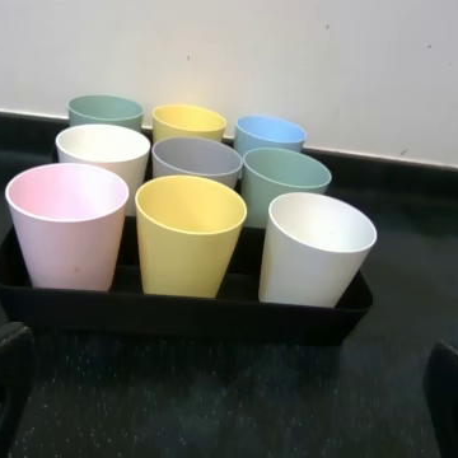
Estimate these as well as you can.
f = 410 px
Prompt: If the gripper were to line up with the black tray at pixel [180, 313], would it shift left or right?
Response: Left.

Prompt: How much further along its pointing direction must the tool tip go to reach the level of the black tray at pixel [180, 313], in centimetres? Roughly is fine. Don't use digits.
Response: Fourteen centimetres.

